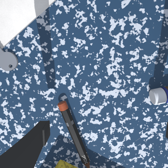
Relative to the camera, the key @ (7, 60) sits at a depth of 155 mm.
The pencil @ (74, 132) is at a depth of 163 mm.
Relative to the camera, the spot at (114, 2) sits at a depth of 148 mm.
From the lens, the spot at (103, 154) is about 179 mm away.
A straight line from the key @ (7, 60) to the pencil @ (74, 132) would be 106 mm long.
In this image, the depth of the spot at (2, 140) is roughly 175 mm.
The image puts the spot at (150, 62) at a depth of 159 mm.
